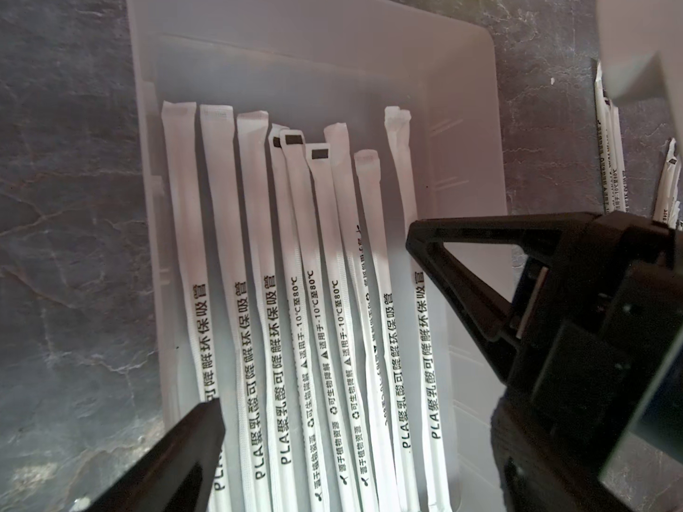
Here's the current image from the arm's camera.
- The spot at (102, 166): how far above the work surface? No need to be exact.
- 0 inches.
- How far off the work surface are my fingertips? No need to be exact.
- 3 inches.
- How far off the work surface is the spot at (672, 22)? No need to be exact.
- 6 inches.
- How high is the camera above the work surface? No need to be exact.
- 7 inches.
